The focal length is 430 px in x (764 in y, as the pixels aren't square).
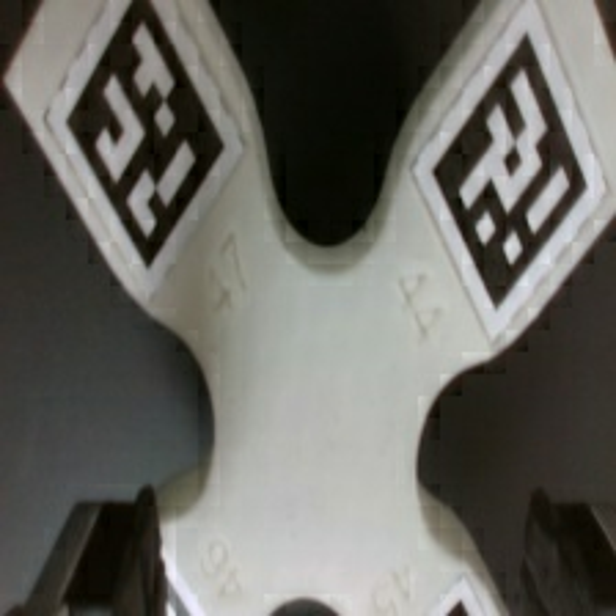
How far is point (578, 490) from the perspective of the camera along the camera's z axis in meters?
0.131

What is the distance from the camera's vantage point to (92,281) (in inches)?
4.74

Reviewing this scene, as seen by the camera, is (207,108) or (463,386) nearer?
(207,108)

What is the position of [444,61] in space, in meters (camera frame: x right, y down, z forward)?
(0.025, -0.025, 0.082)

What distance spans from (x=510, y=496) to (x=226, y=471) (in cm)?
8.9

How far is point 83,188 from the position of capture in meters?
0.076

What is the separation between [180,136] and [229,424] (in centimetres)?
3.2

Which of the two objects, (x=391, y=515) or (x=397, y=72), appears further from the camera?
(x=397, y=72)

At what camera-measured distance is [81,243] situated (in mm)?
119

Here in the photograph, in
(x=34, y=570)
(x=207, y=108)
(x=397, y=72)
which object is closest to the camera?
(x=207, y=108)

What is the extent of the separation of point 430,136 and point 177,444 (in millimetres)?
89

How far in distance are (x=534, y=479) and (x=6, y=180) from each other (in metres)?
0.156

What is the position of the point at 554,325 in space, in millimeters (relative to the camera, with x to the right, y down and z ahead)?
(67, 4, 121)

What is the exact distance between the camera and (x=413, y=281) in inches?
3.22

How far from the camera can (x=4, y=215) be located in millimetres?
118

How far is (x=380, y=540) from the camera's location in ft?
0.298

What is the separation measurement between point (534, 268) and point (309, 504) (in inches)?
2.00

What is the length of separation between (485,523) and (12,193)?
0.145 meters

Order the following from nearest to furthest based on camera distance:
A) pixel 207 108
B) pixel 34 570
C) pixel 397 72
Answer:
pixel 207 108, pixel 397 72, pixel 34 570

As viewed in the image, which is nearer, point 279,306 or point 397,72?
point 279,306

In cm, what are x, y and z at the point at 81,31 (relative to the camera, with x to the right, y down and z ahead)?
(-3.8, -2.5, 7.2)

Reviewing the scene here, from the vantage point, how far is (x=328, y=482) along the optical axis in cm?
8.8

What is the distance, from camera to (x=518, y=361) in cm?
12.3
